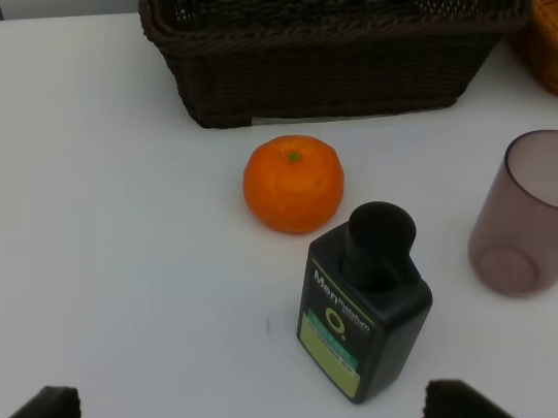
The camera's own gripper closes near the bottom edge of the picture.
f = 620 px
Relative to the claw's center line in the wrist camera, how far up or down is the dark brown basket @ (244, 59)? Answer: Up 0.024 metres
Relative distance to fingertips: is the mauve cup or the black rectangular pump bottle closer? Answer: The black rectangular pump bottle
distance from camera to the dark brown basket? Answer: 0.469 metres
